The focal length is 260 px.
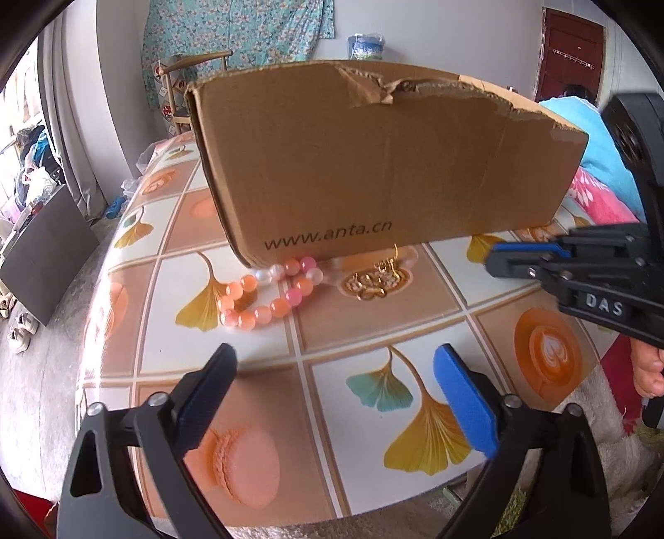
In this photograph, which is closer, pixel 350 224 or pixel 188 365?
pixel 188 365

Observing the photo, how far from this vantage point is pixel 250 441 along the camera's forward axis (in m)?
0.086

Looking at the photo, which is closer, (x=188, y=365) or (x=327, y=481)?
(x=327, y=481)

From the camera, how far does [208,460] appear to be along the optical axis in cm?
7.8

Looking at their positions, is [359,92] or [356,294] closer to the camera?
[359,92]

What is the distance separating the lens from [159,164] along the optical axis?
277 millimetres

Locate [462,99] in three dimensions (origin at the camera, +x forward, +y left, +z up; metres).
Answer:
(0.083, -0.059, 0.081)

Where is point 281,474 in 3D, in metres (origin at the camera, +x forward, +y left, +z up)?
(0.078, 0.020, -0.077)

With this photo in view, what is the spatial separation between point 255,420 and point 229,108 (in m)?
0.124

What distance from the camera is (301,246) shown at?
13.7cm

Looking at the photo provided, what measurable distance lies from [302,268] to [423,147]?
0.090 meters

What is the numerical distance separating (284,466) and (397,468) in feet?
0.149

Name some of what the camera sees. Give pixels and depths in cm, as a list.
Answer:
- patterned tablecloth (373, 323): 12.4 cm
- torn cardboard box (373, 166): 10.8 cm

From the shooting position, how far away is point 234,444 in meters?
0.085

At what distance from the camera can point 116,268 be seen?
0.484ft

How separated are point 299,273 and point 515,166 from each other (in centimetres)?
15.2

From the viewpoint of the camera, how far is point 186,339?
11.6cm

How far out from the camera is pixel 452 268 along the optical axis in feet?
0.482
